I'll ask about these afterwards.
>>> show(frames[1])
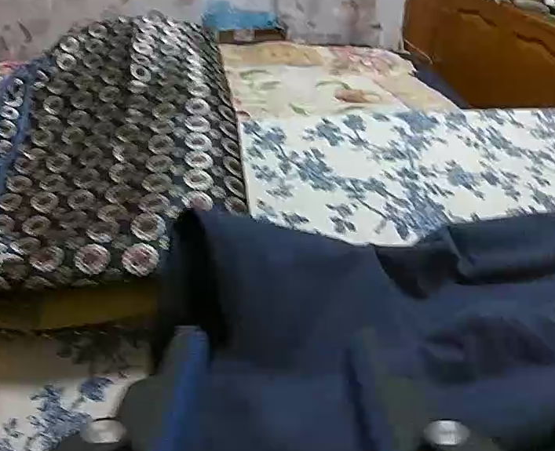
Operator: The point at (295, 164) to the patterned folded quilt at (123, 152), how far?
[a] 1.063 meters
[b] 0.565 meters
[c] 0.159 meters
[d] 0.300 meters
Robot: c
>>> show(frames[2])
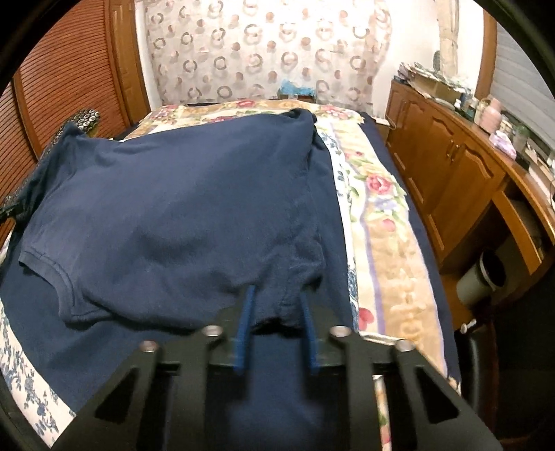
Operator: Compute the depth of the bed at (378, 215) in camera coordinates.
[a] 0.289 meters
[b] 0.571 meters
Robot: b
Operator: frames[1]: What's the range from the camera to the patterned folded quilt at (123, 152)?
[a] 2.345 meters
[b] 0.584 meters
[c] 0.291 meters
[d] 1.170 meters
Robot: c
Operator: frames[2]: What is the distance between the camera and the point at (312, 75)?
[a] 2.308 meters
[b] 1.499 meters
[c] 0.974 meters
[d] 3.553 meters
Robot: b
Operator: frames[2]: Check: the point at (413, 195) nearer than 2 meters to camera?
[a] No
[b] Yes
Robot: b
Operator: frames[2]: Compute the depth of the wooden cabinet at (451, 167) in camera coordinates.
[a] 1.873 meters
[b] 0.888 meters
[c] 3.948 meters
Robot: b
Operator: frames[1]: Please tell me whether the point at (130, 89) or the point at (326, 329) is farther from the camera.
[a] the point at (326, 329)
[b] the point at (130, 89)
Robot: b
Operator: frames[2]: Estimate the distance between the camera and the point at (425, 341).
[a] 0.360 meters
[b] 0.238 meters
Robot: a
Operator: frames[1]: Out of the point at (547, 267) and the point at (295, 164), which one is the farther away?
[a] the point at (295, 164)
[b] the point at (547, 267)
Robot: a
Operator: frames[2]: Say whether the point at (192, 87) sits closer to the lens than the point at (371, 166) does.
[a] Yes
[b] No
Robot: b
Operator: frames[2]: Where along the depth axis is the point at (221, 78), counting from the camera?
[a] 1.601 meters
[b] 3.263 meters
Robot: a
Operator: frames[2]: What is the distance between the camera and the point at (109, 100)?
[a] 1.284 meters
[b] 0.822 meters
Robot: b
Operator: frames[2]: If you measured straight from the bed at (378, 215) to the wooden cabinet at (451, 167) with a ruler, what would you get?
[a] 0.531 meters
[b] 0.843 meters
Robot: b
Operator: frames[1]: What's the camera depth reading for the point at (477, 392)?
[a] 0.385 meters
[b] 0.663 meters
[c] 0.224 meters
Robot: c
